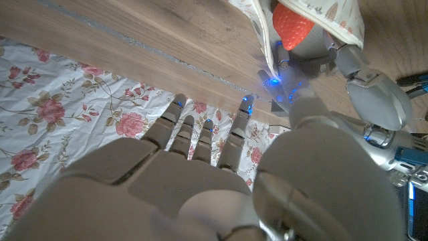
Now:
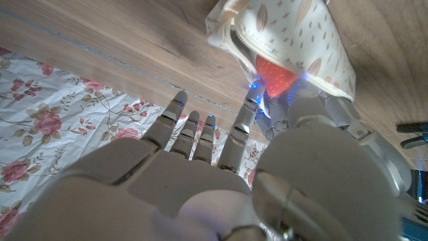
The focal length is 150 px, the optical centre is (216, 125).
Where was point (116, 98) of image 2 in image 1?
[117, 83]
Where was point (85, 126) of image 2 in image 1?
[88, 112]
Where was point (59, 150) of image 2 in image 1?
[66, 138]
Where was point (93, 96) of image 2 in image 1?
[93, 81]
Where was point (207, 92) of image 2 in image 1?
[212, 63]
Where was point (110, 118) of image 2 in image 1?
[113, 103]
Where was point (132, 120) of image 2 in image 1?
[135, 105]
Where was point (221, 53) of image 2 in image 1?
[231, 11]
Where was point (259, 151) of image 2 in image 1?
[259, 130]
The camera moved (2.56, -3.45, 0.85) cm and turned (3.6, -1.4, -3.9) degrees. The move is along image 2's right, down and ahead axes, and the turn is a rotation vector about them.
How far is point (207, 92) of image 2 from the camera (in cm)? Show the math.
In image 1: (212, 63)
Lens distortion: small, but non-square pixels can throw off triangulation
Depth ~ 30.8 cm
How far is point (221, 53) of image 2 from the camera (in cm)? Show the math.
In image 1: (231, 11)
Lens distortion: small, but non-square pixels can throw off triangulation
Depth ~ 18.2 cm
